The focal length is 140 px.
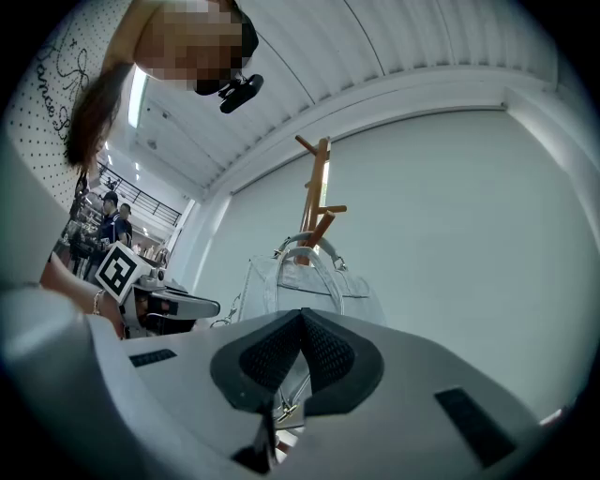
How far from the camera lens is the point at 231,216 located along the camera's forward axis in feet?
5.670

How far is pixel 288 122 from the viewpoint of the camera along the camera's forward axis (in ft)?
4.152

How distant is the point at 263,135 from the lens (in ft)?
4.892

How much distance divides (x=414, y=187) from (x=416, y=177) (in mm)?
69

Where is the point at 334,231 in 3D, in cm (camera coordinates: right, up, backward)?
(17.2, 4.9, -74.9)

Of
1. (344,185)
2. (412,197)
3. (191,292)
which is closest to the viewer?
(412,197)

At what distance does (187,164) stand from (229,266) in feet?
7.122

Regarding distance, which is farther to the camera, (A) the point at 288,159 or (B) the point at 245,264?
(A) the point at 288,159

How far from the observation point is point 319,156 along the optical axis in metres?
0.391

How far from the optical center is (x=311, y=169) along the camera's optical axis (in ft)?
3.733

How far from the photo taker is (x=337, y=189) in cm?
86.4

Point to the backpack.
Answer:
(314, 292)

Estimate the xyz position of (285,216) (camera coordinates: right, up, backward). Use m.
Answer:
(-0.124, 0.182, -1.054)

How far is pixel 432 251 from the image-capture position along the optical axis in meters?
0.455

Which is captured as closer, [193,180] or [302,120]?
[302,120]

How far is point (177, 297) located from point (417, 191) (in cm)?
91.6

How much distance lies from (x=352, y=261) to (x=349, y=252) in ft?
0.152

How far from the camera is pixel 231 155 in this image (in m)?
1.788
